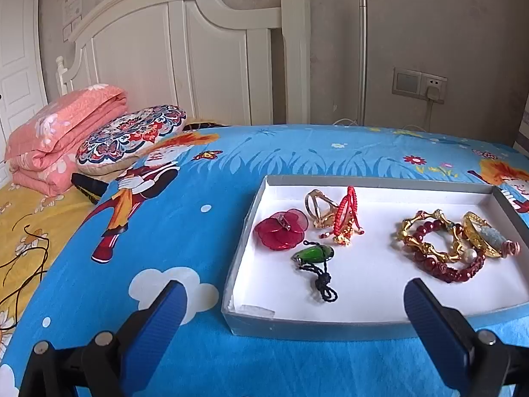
### Using clock directions with 12 straight ahead, is the patterned cushion at (x=130, y=137) nearer 3 o'clock or 9 o'clock for someone in front of the camera facing it?
3 o'clock

### Does moving the patterned cushion at (x=130, y=137) to the image centre require increasing its x-coordinate?
yes

